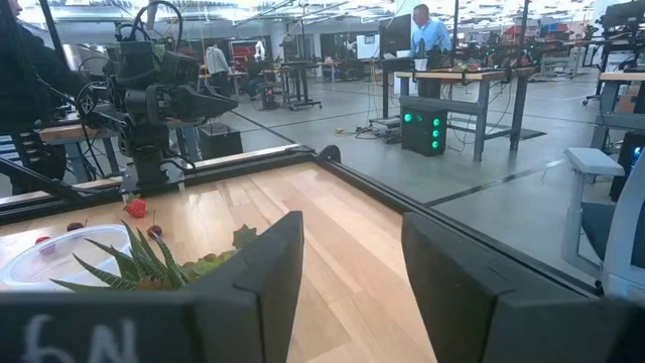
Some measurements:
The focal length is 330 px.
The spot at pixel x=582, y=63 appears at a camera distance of 5.15m.
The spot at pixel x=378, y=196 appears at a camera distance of 0.58m.
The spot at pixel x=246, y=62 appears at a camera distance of 5.25m.
